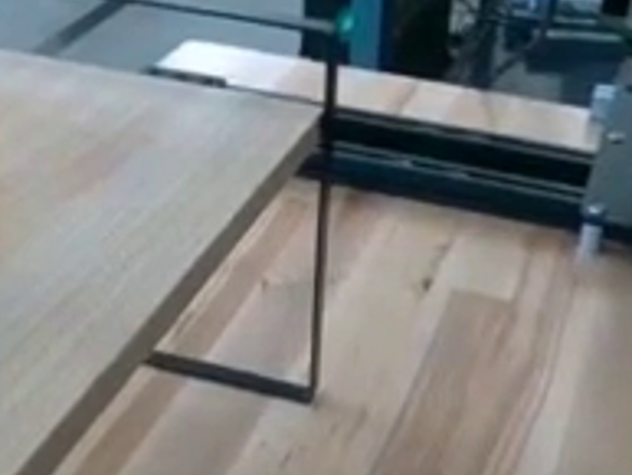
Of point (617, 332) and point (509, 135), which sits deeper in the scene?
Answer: I think point (509, 135).
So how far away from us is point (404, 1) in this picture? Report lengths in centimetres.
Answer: Around 194.6 centimeters.
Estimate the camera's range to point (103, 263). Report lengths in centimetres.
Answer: I'd estimate 32.5 centimeters.
